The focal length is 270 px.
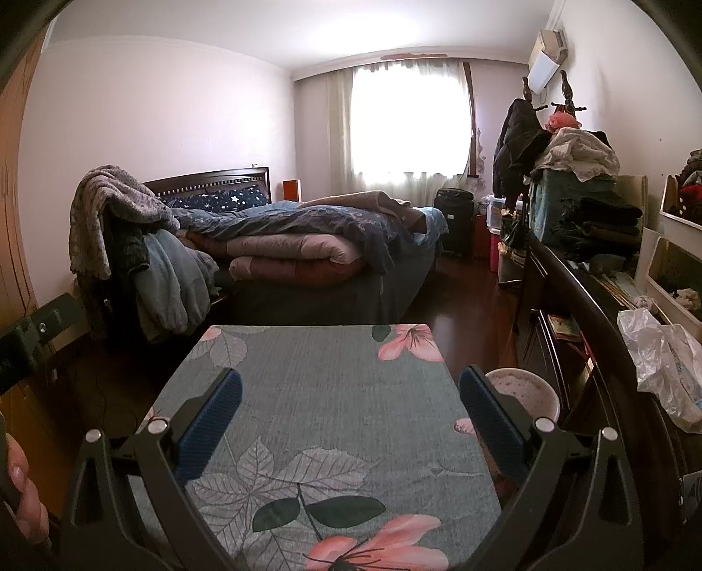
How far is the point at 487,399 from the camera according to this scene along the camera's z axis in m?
0.083

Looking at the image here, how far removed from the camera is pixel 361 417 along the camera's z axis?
0.396m

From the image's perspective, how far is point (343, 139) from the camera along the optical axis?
3.117 m

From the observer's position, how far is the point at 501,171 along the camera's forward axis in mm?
1357

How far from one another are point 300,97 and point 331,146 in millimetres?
987

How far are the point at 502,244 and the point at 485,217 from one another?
2.173 feet

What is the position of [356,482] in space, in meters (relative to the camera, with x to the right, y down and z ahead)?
(0.005, 0.247, 0.286)

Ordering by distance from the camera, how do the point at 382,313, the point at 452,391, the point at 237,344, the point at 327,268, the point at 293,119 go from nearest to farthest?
the point at 452,391
the point at 237,344
the point at 327,268
the point at 382,313
the point at 293,119

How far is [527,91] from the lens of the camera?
1233 millimetres

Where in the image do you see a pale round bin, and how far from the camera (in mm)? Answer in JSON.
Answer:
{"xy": [524, 391], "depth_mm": 556}

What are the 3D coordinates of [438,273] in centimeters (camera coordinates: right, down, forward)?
(81.3, -17.3, 246.4)

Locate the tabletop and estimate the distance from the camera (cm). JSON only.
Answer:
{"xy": [334, 395], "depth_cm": 44.2}

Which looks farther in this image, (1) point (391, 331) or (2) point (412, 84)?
(2) point (412, 84)

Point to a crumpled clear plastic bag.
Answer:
(658, 356)

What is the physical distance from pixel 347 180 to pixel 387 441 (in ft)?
11.209

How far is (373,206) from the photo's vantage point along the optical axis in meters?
0.915

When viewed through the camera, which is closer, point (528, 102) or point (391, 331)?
point (391, 331)

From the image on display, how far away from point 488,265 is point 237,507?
292.0 cm

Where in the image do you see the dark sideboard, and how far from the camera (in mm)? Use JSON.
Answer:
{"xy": [584, 308], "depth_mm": 503}

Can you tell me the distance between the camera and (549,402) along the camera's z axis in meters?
0.468

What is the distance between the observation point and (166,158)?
179.4 cm
